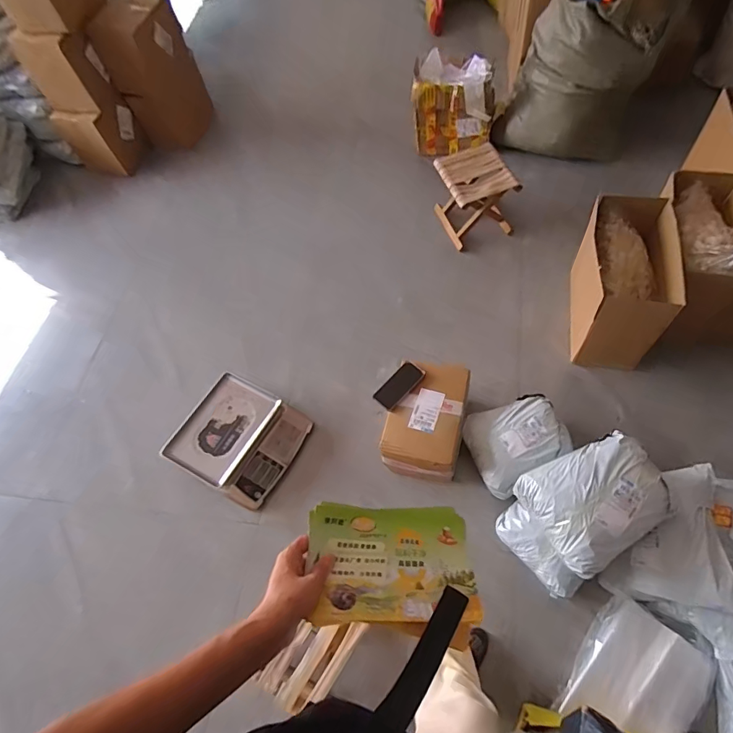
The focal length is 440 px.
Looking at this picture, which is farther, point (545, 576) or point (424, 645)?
point (545, 576)

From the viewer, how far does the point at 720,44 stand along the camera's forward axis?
73.40 inches

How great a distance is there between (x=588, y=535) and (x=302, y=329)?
45.03 inches

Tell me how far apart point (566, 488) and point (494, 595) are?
1.398 ft

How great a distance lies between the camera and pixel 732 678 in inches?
35.68

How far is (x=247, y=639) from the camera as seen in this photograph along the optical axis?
0.423 m

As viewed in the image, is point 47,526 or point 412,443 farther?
point 47,526

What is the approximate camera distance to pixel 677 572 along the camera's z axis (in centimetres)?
98.4

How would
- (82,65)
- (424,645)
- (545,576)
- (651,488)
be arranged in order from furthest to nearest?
(82,65)
(545,576)
(651,488)
(424,645)

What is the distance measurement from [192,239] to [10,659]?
148.5cm

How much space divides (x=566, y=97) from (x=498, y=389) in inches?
43.24

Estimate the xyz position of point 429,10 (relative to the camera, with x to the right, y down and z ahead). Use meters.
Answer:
(0.333, -1.734, 2.314)

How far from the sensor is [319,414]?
1.472 m

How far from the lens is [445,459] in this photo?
1.204 m

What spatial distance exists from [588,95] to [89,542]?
224.4cm

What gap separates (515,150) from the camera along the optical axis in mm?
1853

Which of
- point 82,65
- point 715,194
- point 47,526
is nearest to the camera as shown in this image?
point 715,194

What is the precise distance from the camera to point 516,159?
183.0 cm

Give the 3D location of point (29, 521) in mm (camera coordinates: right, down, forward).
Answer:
(-1057, 504, 1503)

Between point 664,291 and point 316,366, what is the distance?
1.135 meters

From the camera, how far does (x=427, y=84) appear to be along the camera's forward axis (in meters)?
1.738

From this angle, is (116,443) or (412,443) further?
(116,443)

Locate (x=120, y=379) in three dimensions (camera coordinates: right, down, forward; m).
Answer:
(-0.865, 0.060, 1.704)
